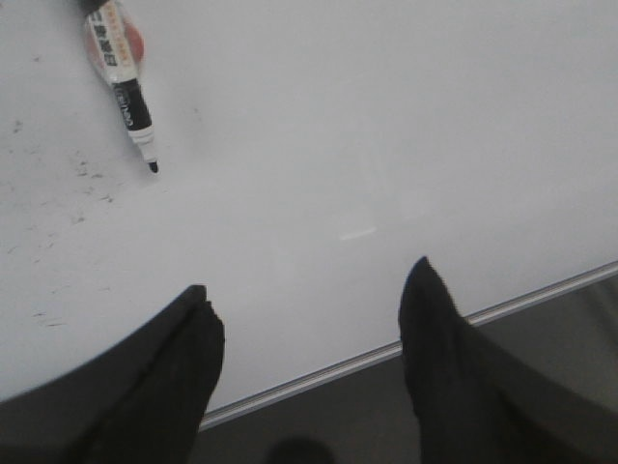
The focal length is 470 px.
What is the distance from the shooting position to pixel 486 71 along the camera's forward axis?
13.50 inches

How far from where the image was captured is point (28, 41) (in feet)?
0.87

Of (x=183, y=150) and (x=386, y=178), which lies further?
(x=386, y=178)

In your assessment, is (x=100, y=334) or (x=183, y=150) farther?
(x=100, y=334)

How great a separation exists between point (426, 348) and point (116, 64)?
0.757 feet

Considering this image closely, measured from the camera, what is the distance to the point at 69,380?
7.6cm

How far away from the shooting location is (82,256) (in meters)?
0.33

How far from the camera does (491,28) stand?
12.98 inches

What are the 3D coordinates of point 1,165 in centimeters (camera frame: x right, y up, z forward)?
(-18.8, 2.7, 29.1)

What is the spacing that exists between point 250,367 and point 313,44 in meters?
0.27

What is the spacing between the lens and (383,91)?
33.2cm

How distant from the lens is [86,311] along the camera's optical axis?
1.156 ft

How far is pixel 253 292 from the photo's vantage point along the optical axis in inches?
15.03

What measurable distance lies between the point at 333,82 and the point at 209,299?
0.19 meters

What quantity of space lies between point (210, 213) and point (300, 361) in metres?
0.17

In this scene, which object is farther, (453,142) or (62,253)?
(453,142)

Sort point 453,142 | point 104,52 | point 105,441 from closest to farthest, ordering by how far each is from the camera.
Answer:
point 105,441
point 104,52
point 453,142

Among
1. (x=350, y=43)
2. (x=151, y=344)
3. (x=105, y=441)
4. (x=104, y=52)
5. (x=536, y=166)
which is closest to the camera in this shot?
(x=105, y=441)

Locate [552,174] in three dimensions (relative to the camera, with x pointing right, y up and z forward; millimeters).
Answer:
(205, 30, 402)

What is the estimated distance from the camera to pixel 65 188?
1.009 ft

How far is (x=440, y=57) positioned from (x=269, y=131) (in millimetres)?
129

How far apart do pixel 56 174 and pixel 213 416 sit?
0.842 ft

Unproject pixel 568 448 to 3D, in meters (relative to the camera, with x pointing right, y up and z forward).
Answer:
(0.033, -0.030, 0.060)
